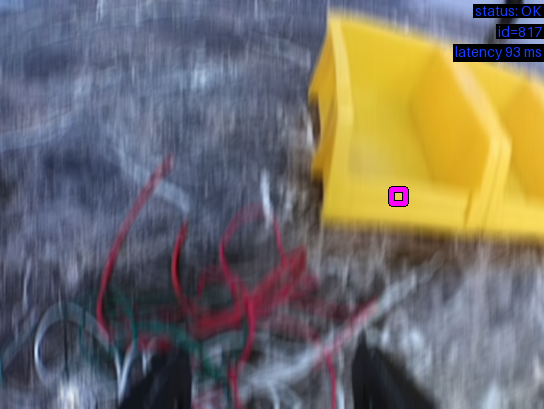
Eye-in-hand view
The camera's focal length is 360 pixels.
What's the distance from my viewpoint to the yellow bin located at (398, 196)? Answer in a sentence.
That's 21.4 cm.
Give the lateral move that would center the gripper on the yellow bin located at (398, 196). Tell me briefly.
Something like 8.1 cm right.
